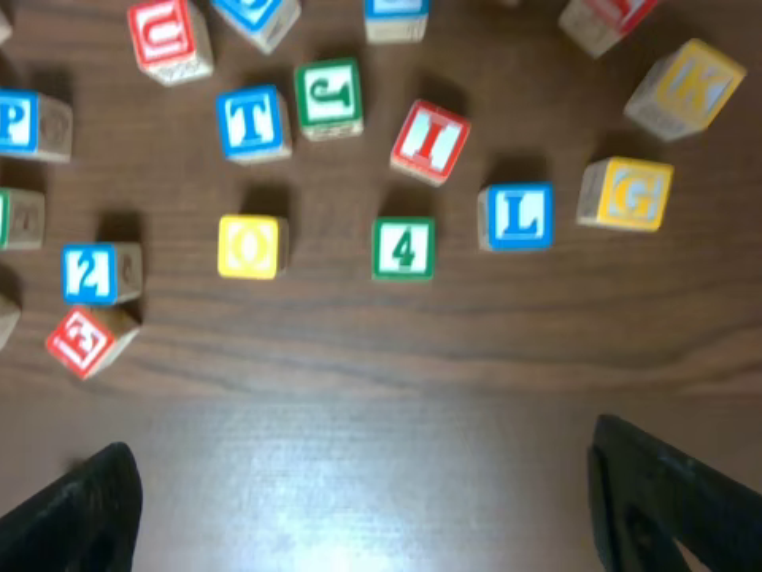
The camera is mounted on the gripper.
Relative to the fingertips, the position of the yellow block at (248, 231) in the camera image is higher.
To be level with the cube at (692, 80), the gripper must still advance 18 centimetres.
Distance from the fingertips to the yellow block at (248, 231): 18 centimetres.
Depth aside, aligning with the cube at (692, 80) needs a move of 16 centimetres right and 6 centimetres up.
